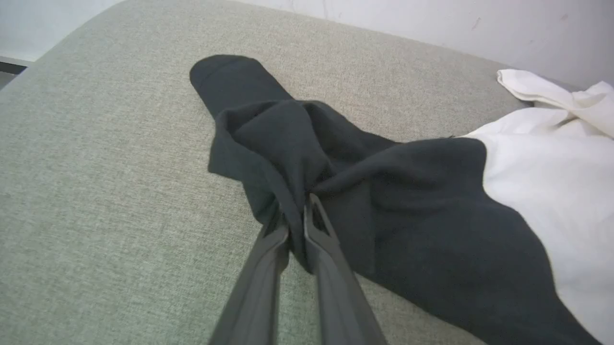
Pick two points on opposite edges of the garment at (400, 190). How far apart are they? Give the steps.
True span ~ 8.8 cm
Edges: (365, 276), (421, 140)
Span in pixels = sqrt((421 - 365)**2 + (276 - 140)**2) = 147 px
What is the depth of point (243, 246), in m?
0.134
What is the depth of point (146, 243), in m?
0.133
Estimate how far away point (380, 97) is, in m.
0.217
